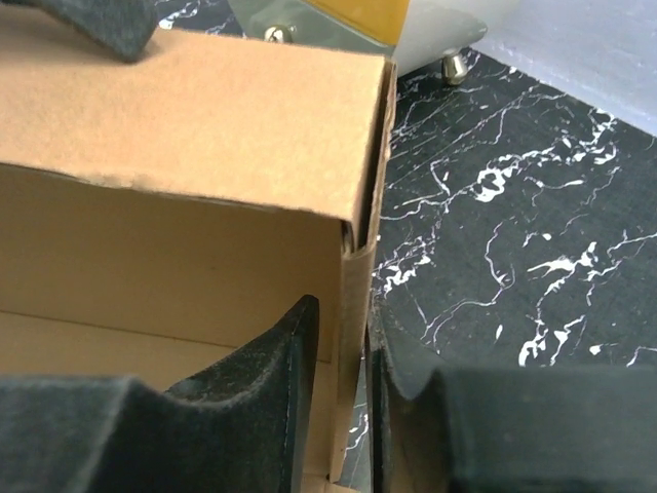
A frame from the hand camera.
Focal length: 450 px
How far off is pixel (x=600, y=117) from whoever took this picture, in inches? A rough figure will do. 16 inches
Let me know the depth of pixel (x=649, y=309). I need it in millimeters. 276 millimeters
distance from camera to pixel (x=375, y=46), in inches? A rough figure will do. 12 inches
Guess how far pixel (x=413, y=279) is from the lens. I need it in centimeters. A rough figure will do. 29 centimeters
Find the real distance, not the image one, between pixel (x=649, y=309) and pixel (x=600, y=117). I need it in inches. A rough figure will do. 9 inches
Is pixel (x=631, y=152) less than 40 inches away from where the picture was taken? Yes
